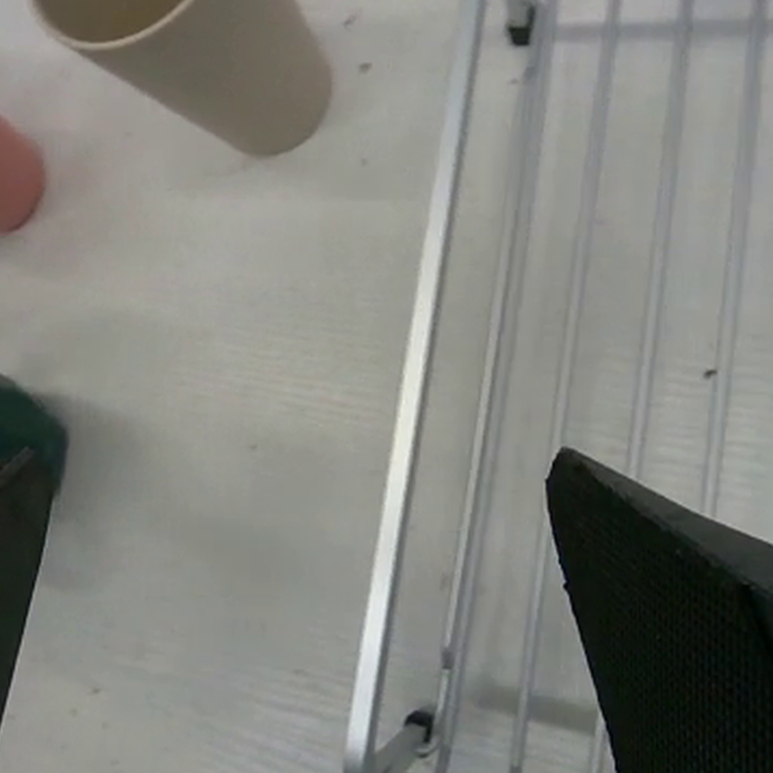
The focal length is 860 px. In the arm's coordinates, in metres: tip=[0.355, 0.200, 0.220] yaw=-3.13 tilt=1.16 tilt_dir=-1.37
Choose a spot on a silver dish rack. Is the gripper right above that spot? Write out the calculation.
Silver dish rack: pixel (631, 362)
Spot straight below the gripper: (507, 517)
Error right in the picture ≈ 0.051 m
Error up in the picture ≈ 0.057 m
Picture right, in the arm's axes = (cos(yaw), sin(yaw)) = (cos(-3.13), sin(-3.13)) = (-1.000, -0.012)
Picture up, in the arm's axes = (-sin(yaw), cos(yaw)) = (0.012, -1.000)
Move = error right * picture right + error up * picture up = 0.051 * (-1.000, -0.012) + 0.057 * (0.012, -1.000) = (-0.050, -0.058) m
Goal = tip + move = (0.355, 0.200) + (-0.050, -0.058) = (0.305, 0.142) m
Length of the move = sqrt((-0.050)^2 + (-0.058)^2) = 0.077 m
Lined up (within 0.02 m)? 0.077 >= 0.02, so no
